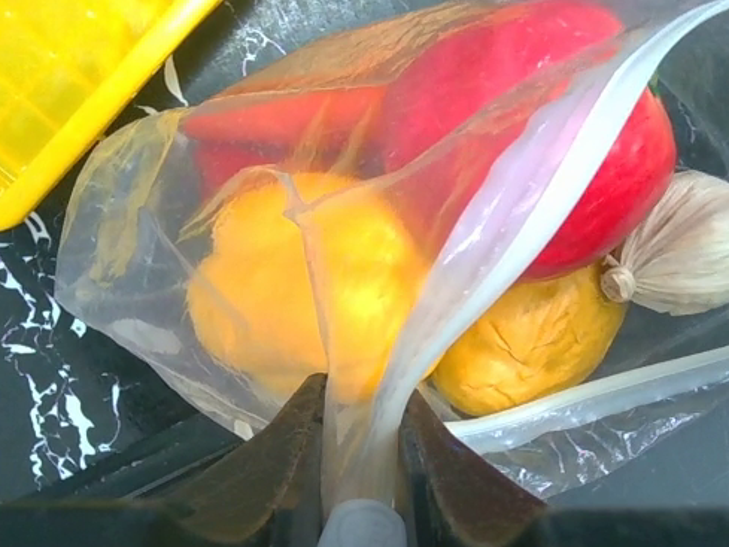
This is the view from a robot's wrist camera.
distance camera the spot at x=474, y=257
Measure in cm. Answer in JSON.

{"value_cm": 9.9}

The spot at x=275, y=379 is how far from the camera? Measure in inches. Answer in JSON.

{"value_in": 7.8}

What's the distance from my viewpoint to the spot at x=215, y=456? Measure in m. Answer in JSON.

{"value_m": 0.379}

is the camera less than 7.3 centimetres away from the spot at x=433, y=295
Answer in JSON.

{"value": false}

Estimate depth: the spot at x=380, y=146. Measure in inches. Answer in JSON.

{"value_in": 7.0}

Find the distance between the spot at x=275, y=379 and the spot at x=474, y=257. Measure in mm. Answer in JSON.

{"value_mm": 113}

